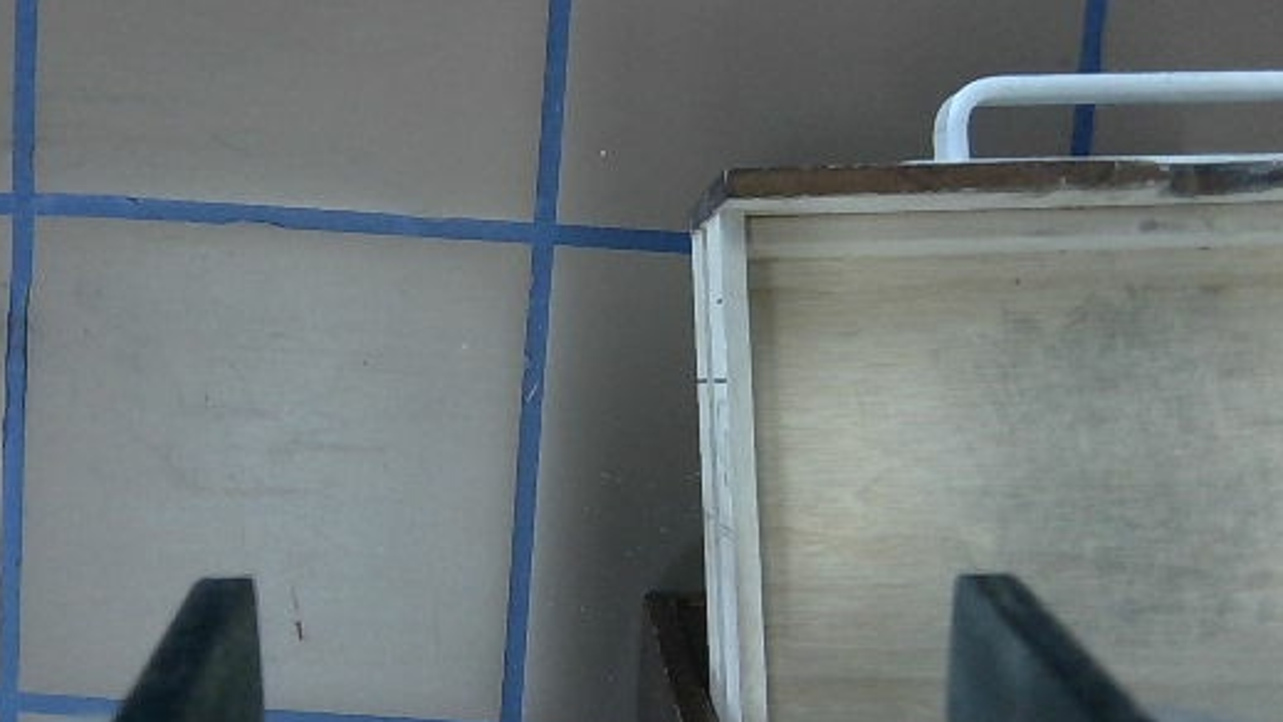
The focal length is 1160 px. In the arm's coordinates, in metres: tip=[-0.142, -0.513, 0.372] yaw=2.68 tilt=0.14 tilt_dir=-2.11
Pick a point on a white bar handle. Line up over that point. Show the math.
White bar handle: pixel (1185, 85)
Where the gripper would land: (558, 334)
Offset right in the picture ~ 0.213 m
Offset up in the picture ~ 0.093 m
Picture right, in the arm's axes = (cos(yaw), sin(yaw)) = (cos(2.68), sin(2.68)) = (-0.895, 0.445)
Picture up, in the arm's axes = (-sin(yaw), cos(yaw)) = (-0.445, -0.895)
Move = offset right * picture right + offset up * picture up = 0.213 * (-0.895, 0.445) + 0.093 * (-0.445, -0.895) = (-0.232, 0.012) m
Goal = tip + move = (-0.142, -0.513) + (-0.232, 0.012) = (-0.374, -0.501) m
Distance to move = sqrt((-0.232)**2 + 0.012**2) = 0.232 m
Lined up before moving (within 0.02 m)? 0.232 >= 0.02, so no
